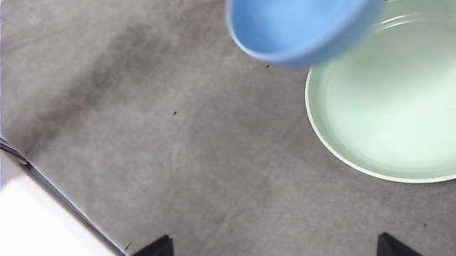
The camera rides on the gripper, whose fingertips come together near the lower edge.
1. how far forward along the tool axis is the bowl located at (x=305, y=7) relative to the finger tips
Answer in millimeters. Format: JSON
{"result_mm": 303}
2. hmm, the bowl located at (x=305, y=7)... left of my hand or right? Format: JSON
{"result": "right"}
